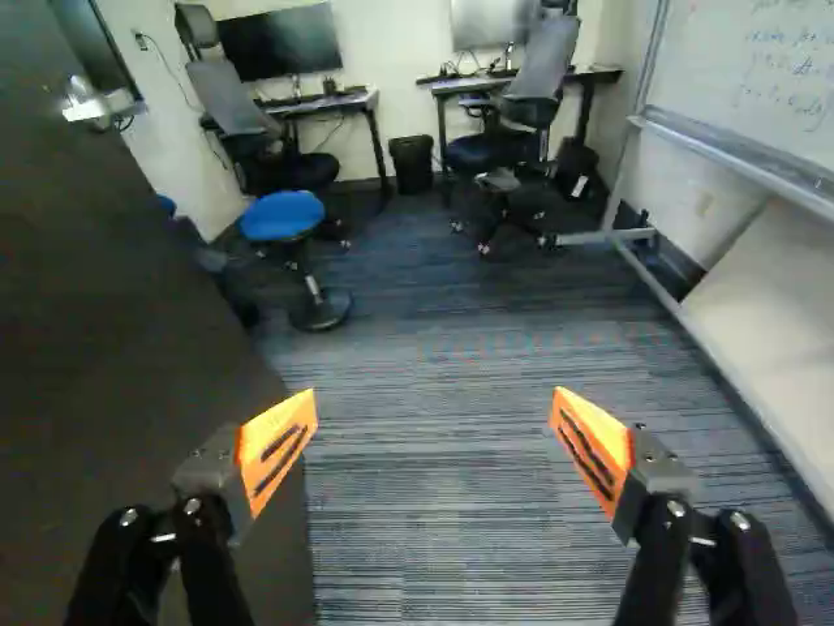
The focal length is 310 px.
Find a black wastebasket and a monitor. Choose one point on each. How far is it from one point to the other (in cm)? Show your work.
Black wastebasket: at (409, 150), depth ≈ 250.6 cm
Monitor: at (284, 42), depth ≈ 212.8 cm
Difference across the image ≈ 102.5 cm
Depth difference = 250.6 − 212.8 = 37.8 cm
Distance = √(difference across the image² + depth difference²) = √(102.5² + 37.8²) = 109.2 cm
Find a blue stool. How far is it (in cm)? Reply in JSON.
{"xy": [279, 222], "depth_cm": 114.6}
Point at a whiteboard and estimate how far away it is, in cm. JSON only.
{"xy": [746, 65], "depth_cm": 83.6}
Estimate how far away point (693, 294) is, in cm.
126.0
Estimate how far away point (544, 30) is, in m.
1.456
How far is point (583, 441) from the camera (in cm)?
14.6
